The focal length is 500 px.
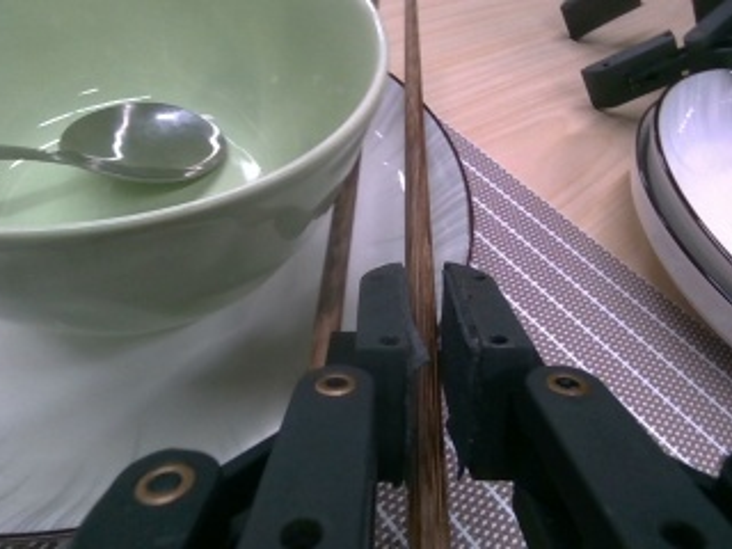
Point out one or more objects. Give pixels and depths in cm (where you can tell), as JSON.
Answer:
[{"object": "green bowl", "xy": [120, 216]}, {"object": "small white plate", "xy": [3, 401], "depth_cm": 11.8}, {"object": "metal spoon", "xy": [131, 138], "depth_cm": 14.7}]

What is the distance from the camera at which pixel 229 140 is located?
16.7 cm

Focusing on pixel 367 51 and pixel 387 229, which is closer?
pixel 367 51

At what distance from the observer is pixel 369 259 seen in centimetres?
16.2

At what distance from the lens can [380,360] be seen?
0.076 m

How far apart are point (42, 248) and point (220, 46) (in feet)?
0.362

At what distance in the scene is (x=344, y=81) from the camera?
0.126 metres

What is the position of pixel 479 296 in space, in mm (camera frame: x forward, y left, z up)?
(91, -21, -4)

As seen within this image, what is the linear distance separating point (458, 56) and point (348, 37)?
0.158 m

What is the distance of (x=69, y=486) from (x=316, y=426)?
7.9 centimetres

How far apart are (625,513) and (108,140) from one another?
15.1 cm

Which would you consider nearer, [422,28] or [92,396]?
[92,396]

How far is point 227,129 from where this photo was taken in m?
0.167

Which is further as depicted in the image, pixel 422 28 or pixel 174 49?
pixel 422 28

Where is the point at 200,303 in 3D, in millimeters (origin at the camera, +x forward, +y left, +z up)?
(103, 34, -6)

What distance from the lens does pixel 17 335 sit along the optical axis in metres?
0.129

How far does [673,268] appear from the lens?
153 millimetres

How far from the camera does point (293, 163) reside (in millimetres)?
82
